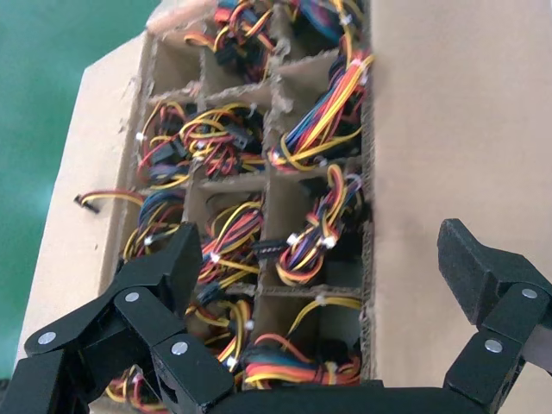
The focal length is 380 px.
Between the spot at pixel column 464, row 53 and the spot at pixel column 65, row 378, which is further from where the shot was taken?
Options: the spot at pixel column 464, row 53 | the spot at pixel column 65, row 378
-> the spot at pixel column 464, row 53
The spot at pixel column 262, row 61: how much farther than the spot at pixel column 483, row 112?
Options: 138 mm | 232 mm
-> 138 mm
Am I right that the spot at pixel column 235, row 277 is closer to the camera than the spot at pixel column 98, row 285, or not?
Options: Yes | No
-> Yes
How far away does the spot at pixel column 547, row 113 sit from the point where this was shot?
Options: 1052 mm | 486 mm | 104 mm | 225 mm
-> 225 mm
